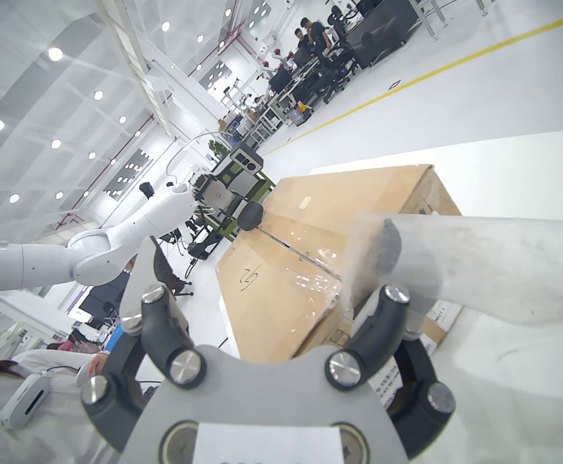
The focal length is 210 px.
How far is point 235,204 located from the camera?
16.06 inches

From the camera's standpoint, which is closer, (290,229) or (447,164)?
(290,229)

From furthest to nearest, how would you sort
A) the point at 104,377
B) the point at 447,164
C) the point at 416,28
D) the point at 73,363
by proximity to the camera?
1. the point at 416,28
2. the point at 73,363
3. the point at 447,164
4. the point at 104,377

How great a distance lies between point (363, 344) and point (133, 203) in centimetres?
600.1

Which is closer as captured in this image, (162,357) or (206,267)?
(162,357)

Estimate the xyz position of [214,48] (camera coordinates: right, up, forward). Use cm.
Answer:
(-145.5, 429.3, 492.4)

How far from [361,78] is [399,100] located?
1.793 metres

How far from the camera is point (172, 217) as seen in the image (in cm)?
48.9

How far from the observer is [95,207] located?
4.972m

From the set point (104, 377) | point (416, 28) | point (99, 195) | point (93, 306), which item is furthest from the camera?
point (99, 195)

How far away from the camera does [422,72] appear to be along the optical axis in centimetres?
195.7

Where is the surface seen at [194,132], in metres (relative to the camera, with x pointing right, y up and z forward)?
(-1.976, 2.283, 5.128)

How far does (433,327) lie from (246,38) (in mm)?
6696

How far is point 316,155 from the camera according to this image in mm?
2729

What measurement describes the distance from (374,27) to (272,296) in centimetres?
402.8

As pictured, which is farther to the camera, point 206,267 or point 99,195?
point 99,195

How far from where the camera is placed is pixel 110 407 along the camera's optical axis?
2.11 inches

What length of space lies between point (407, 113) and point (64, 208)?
6.844m

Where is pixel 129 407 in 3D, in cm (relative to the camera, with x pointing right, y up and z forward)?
(-4.1, -5.3, 5.7)

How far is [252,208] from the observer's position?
396 mm

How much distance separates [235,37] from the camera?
4.933 m

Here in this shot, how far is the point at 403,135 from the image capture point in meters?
1.612

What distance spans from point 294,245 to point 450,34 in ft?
10.585
